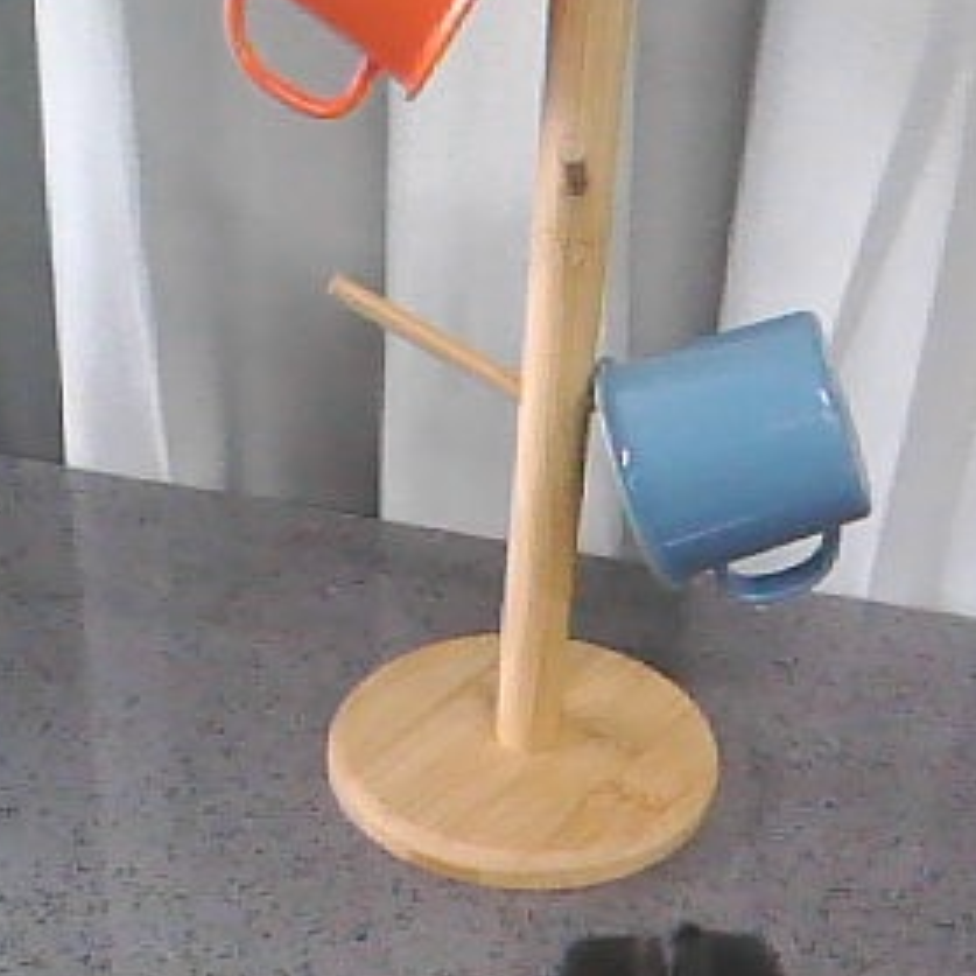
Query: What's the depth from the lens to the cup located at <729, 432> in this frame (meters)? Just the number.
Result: 0.491
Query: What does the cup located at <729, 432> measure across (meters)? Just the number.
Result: 0.068
